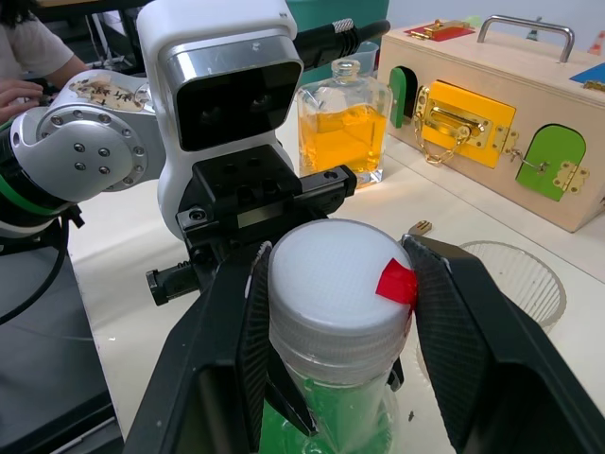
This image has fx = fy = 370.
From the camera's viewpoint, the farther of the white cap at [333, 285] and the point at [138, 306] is the point at [138, 306].
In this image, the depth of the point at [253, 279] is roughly 3.0 inches.
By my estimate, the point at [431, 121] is 18.0 inches from the camera.
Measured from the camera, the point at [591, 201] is 13.7 inches away.
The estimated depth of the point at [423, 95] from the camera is 18.1 inches.
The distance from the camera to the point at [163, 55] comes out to 4.0 inches.
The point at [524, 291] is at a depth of 9.3 inches.
